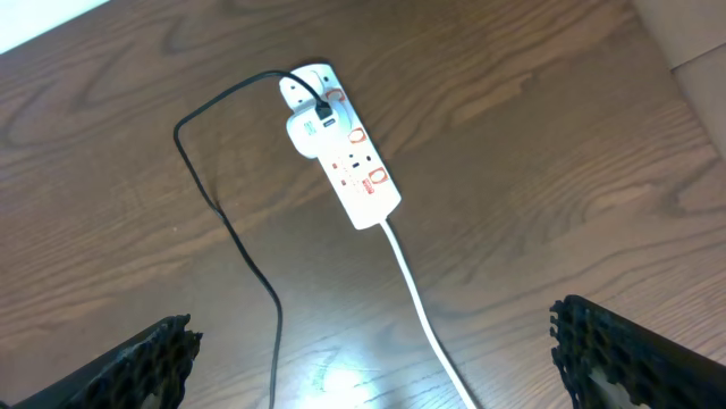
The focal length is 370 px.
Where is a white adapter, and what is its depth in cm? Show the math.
Pixel: (331, 138)
Opposite edges: (293, 71), (378, 223)
Size in pixels = √((378 − 293)² + (223 − 71)²) = 174 px
Real size ≈ 20.8 cm
Distance from the camera = focal length × real size ÷ size in pixels = 370 × 20.8 ÷ 174 = 44.2 cm
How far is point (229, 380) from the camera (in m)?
0.449
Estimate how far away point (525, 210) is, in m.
0.455
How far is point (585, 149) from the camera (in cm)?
45.8
